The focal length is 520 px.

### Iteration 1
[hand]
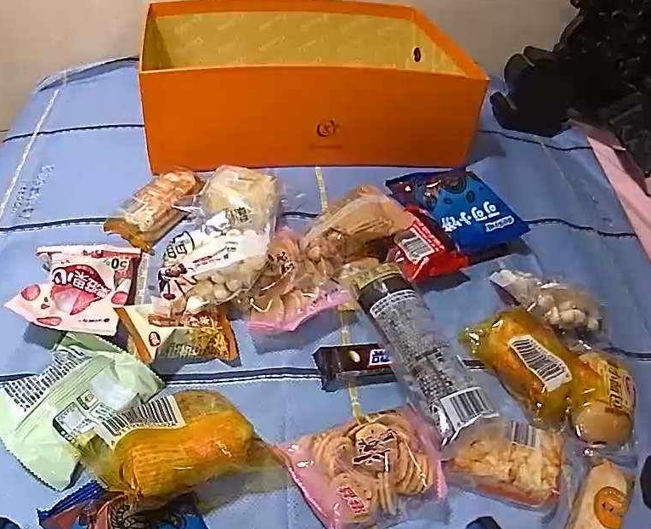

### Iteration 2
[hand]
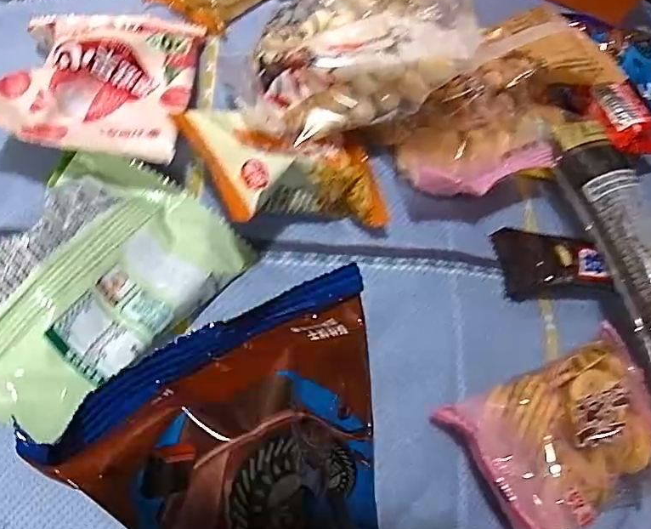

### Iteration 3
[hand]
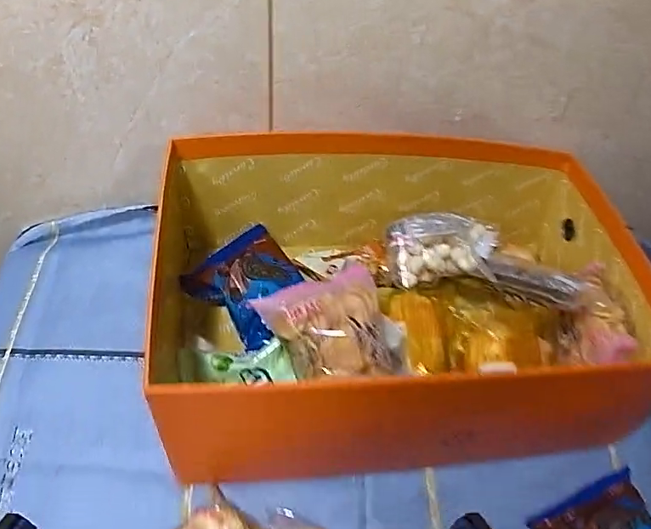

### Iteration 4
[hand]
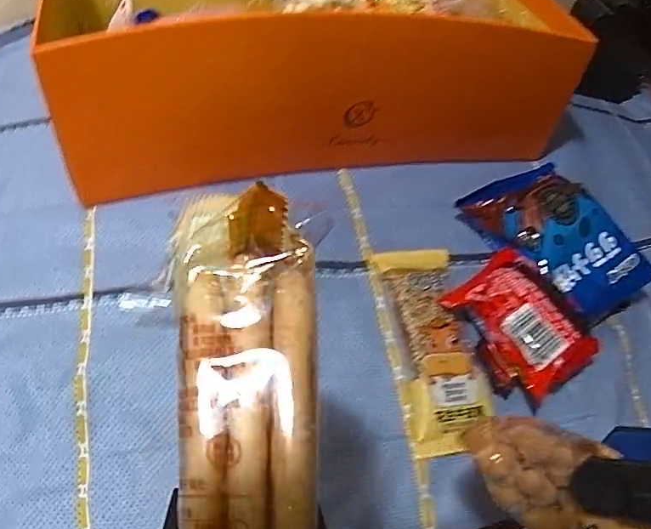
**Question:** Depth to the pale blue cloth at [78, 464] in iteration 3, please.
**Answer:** The camera is 29.7 centimeters from the pale blue cloth at [78, 464] in iteration 3.

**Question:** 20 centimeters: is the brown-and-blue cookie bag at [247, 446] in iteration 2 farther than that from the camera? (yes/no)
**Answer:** no

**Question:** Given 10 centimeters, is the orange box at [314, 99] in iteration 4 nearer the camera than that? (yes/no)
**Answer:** no

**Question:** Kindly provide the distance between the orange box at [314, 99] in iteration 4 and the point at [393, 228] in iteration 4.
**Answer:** ~9.0 centimeters

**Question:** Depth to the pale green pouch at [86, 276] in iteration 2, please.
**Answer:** The pale green pouch at [86, 276] in iteration 2 sits about 15.8 centimeters away.

